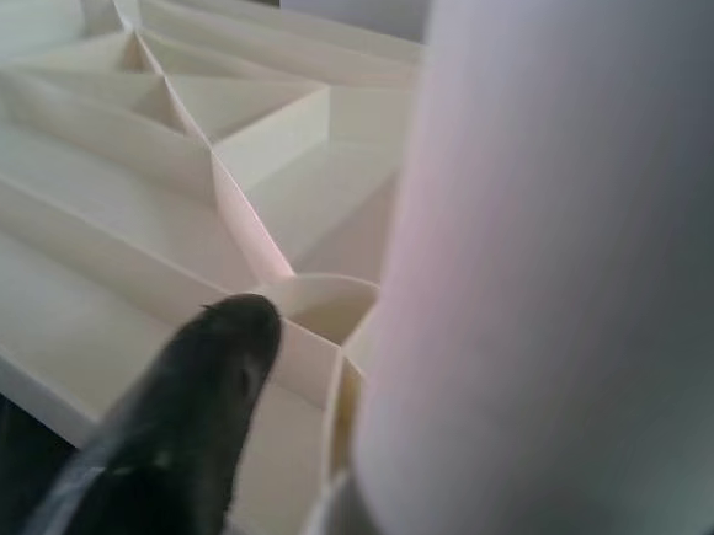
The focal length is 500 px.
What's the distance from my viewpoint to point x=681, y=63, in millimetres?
Roughly 45 millimetres.
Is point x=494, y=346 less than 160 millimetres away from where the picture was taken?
Yes.
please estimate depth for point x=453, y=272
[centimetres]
Roughly 6 centimetres.
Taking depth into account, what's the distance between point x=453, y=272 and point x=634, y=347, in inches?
Roughly 1 inch.
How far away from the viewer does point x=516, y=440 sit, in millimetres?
Roughly 67 millimetres.
